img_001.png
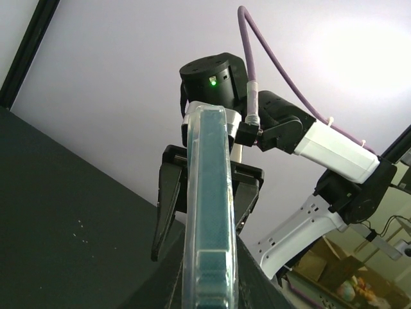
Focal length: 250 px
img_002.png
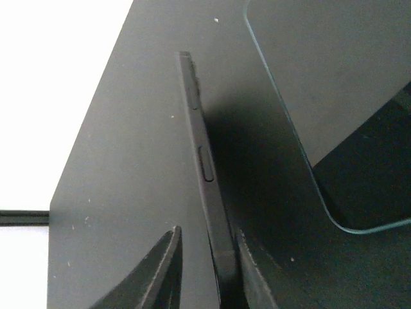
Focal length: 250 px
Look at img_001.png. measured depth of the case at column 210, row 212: 0.065 metres.
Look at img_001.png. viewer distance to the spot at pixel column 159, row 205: 0.214 metres.
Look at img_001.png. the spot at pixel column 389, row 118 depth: 0.709 metres.
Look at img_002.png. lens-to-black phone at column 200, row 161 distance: 0.099 metres.
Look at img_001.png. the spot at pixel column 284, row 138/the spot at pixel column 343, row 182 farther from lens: The spot at pixel column 343, row 182.
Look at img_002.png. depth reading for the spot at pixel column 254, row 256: 0.072 metres.
